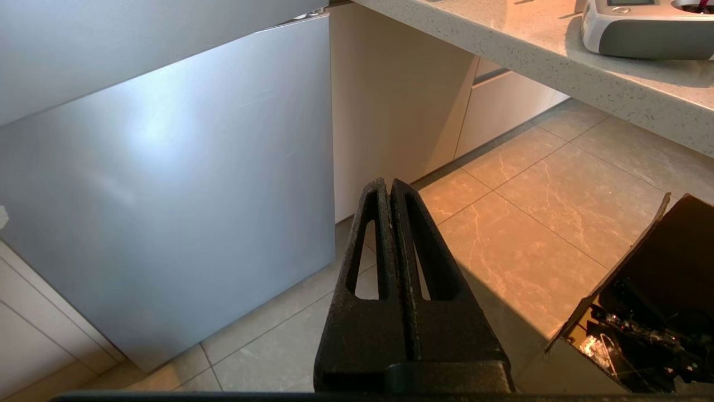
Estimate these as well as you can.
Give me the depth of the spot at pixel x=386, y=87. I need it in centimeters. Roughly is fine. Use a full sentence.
The camera sees the spot at pixel x=386, y=87 at a depth of 98 centimeters.
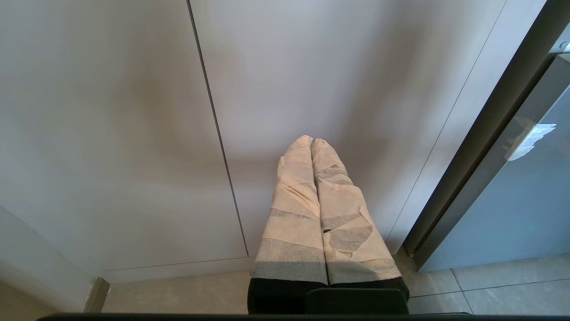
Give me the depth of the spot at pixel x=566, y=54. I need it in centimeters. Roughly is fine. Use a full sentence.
The camera sees the spot at pixel x=566, y=54 at a depth of 47 centimeters.
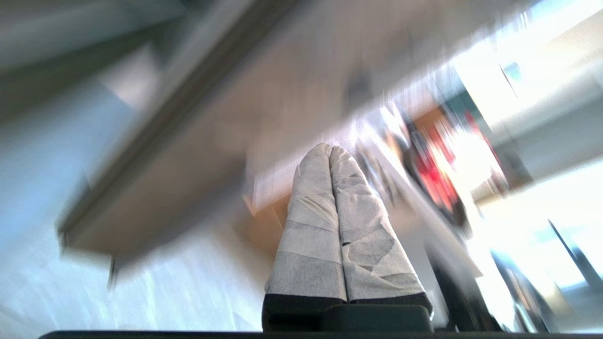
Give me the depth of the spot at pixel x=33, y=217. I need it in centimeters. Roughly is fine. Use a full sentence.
The camera sees the spot at pixel x=33, y=217 at a depth of 59 centimeters.
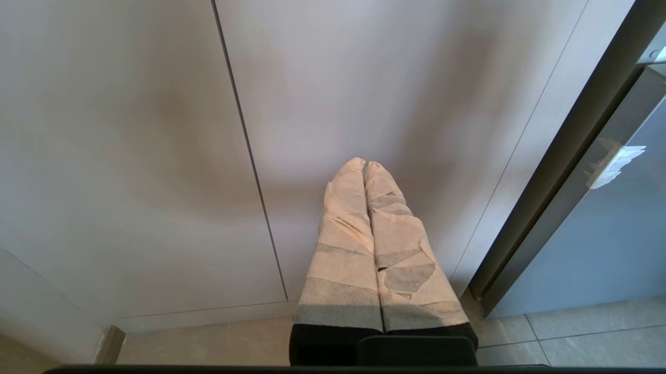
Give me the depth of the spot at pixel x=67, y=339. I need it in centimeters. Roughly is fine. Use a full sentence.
The camera sees the spot at pixel x=67, y=339 at a depth of 79 centimeters.
